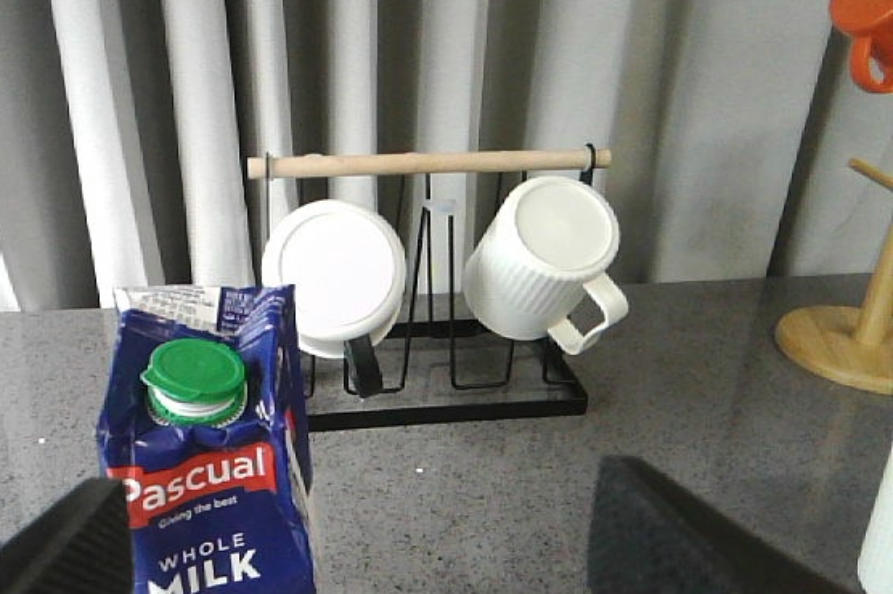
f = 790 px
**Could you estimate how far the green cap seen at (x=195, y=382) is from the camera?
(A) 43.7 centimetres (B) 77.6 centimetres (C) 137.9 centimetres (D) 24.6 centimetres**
(D) 24.6 centimetres

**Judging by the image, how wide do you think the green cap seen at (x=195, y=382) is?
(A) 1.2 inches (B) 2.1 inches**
(A) 1.2 inches

